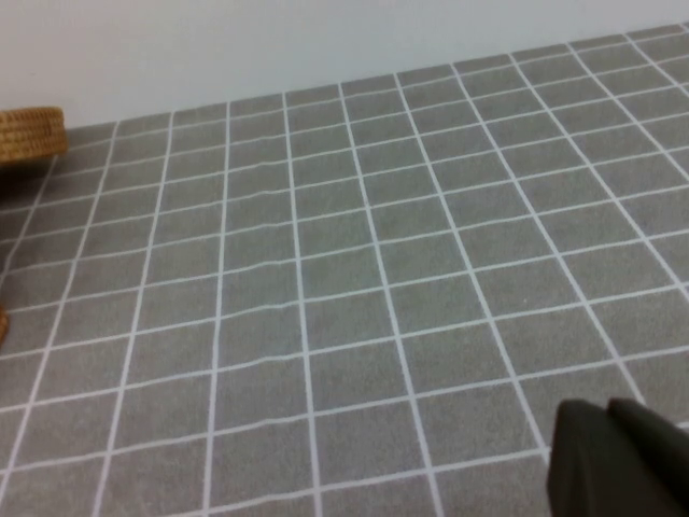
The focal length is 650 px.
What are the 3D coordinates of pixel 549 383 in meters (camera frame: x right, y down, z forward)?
(0.106, 0.057, 0.336)

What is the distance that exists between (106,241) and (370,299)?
0.199m

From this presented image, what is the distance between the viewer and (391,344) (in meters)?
0.365

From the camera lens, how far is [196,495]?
0.308 metres

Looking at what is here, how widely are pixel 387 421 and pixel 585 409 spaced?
8.88 inches

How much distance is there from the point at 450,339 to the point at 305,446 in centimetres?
10.1

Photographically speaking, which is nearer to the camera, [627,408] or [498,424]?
[627,408]

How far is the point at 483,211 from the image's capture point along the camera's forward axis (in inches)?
17.43

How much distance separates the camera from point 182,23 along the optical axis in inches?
21.47

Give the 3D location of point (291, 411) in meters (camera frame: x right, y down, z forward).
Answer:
(-0.027, 0.072, 0.338)

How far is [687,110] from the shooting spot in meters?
0.513

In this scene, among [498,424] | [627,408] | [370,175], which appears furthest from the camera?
[370,175]

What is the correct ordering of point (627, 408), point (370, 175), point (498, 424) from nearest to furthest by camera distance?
point (627, 408) → point (498, 424) → point (370, 175)

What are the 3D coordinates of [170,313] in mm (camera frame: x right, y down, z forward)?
(-105, 25, 401)

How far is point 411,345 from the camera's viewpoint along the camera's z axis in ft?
1.190

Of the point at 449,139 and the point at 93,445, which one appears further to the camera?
the point at 449,139

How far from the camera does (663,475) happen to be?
0.093 meters

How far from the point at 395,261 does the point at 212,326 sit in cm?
12.1

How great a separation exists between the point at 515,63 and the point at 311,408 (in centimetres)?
40.3

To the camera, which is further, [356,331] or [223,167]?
[223,167]

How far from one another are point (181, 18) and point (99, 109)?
11.3 centimetres

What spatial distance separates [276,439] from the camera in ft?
1.069

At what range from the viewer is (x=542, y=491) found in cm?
29.3
